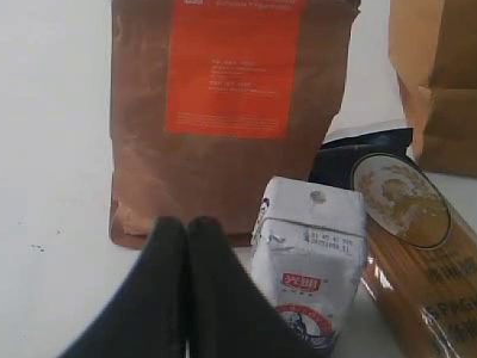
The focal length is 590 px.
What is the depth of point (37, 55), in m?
0.537
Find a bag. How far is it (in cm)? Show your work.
Position in the image: (229, 71)
Endpoints: (111, 112), (333, 116)
Size in the image = √((333 − 111)² + (116 − 112)²) = 222 px
Real size ≈ 11.9 cm
Distance = focal length × real size / size in the image = 590 × 11.9 / 222 = 31.6 cm
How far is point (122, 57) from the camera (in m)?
0.300
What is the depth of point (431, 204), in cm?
36.6
